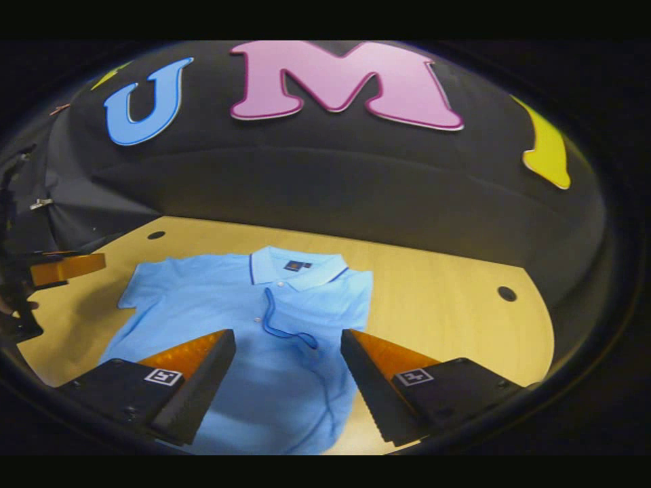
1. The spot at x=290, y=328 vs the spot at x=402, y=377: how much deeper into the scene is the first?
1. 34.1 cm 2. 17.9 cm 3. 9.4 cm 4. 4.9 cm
2.
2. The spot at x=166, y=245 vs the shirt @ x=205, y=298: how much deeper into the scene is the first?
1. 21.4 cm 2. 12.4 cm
2.
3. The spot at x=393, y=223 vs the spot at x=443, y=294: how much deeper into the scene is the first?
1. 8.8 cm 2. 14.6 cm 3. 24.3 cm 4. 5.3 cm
1.
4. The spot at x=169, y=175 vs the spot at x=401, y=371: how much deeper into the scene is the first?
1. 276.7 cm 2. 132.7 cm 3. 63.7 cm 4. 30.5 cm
4.
